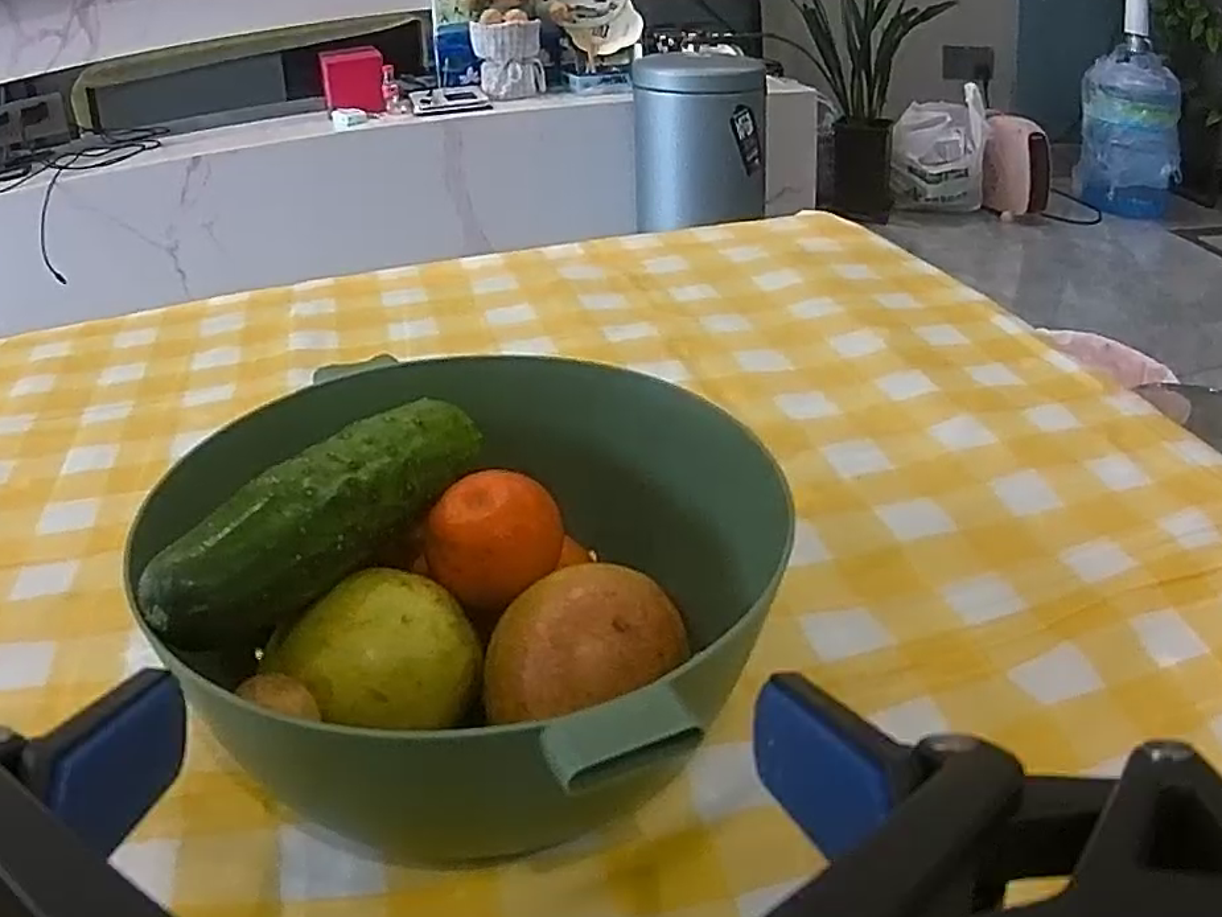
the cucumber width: 3.8 cm.
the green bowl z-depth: 34.1 cm.
